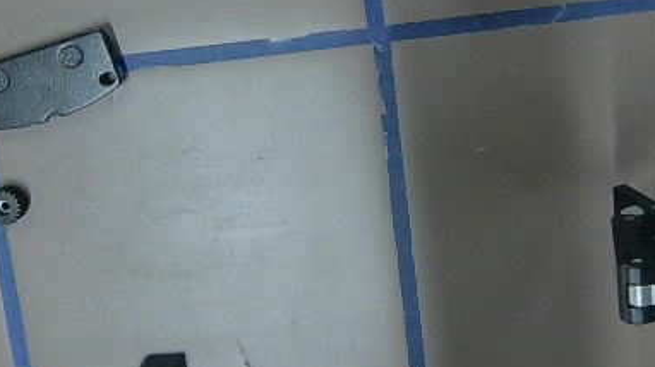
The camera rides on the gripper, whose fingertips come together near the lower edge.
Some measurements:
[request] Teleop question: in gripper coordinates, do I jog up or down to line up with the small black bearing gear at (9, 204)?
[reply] It's down in the gripper's frame.
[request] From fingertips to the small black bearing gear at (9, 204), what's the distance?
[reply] 37.9 centimetres, roughly.
